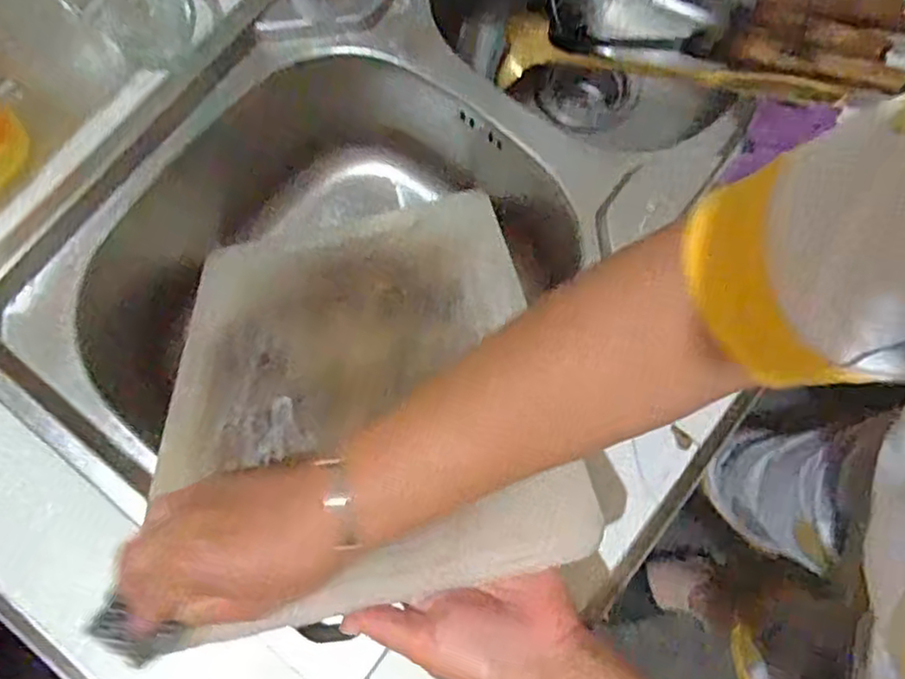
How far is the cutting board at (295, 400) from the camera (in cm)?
51.1
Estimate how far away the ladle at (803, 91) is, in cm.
57.5
